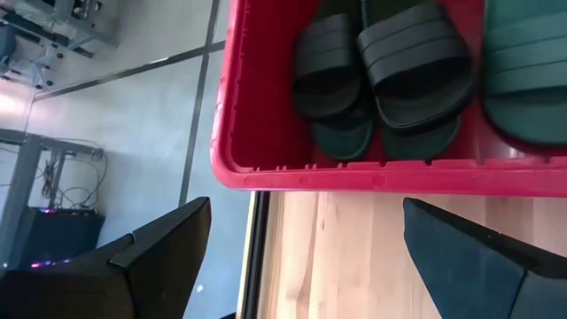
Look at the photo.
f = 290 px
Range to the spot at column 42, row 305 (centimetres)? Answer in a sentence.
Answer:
Seen from the camera, the spot at column 42, row 305 lies at a depth of 4 centimetres.
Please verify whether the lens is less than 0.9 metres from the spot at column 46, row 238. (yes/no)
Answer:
No.
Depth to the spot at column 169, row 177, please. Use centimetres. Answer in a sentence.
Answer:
The spot at column 169, row 177 lies at roughly 205 centimetres from the camera.
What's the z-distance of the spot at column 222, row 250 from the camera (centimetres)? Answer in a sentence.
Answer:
The distance from the camera to the spot at column 222, row 250 is 165 centimetres.
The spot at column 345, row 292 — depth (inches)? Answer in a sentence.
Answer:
From the lens, the spot at column 345, row 292 is about 16 inches away.
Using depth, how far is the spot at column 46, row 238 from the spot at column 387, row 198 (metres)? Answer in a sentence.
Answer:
The distance of the spot at column 46, row 238 from the spot at column 387, row 198 is about 2.64 metres.
